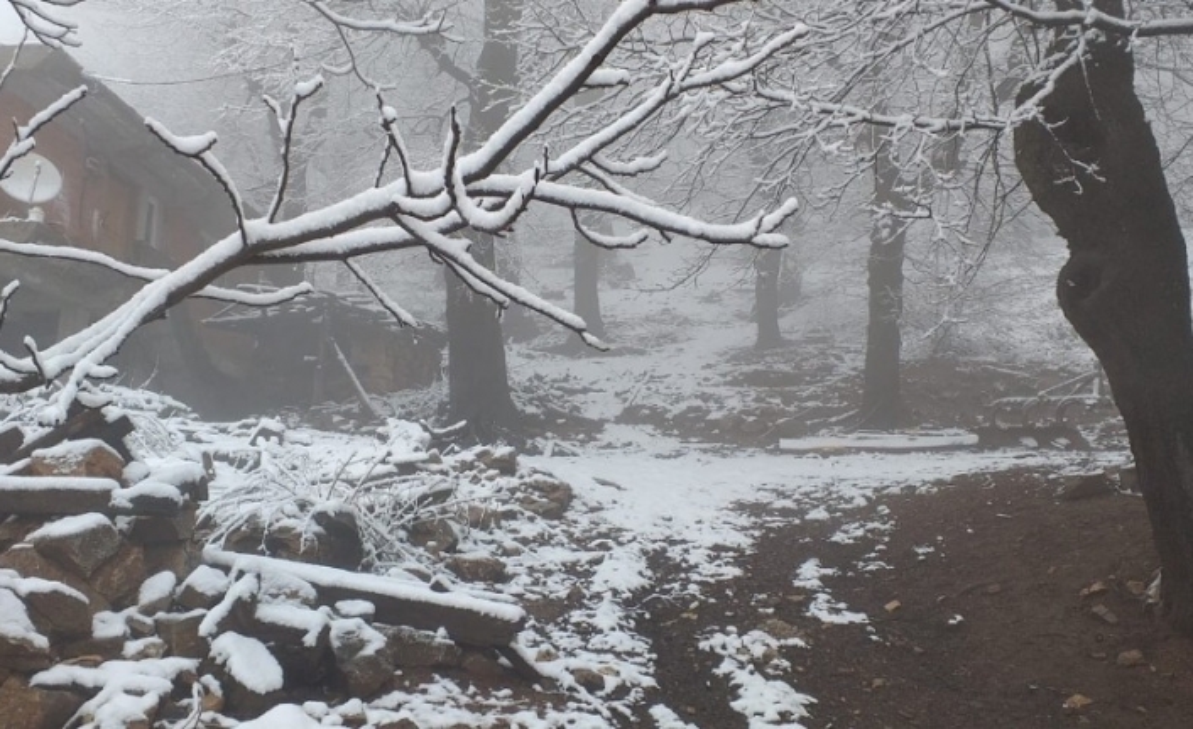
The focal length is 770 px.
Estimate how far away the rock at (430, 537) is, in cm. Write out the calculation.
Endpoints: (407, 532), (459, 536)
True size ≈ 38.7 cm
Apparent size = √((459 - 407)² + (536 - 532)²) = 52 px
Depth = focal length × true size / apparent size = 770 × 38.7 / 52 = 573.1 cm
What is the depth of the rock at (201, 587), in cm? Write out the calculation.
Endpoints: (219, 569), (186, 610)
True size ≈ 26.6 cm
Apparent size = √((219 - 186)² + (610 - 569)²) = 53 px
Depth = focal length × true size / apparent size = 770 × 26.6 / 53 = 386.5 cm
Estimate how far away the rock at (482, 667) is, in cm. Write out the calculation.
Endpoints: (459, 662), (505, 670)
True size ≈ 24.8 cm
Apparent size = √((505 - 459)² + (670 - 662)²) = 47 px
Depth = focal length × true size / apparent size = 770 × 24.8 / 47 = 406.3 cm
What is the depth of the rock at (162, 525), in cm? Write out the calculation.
Endpoints: (128, 537), (196, 520)
True size ≈ 37.7 cm
Apparent size = √((196 - 128)² + (537 - 520)²) = 70 px
Depth = focal length × true size / apparent size = 770 × 37.7 / 70 = 414.7 cm
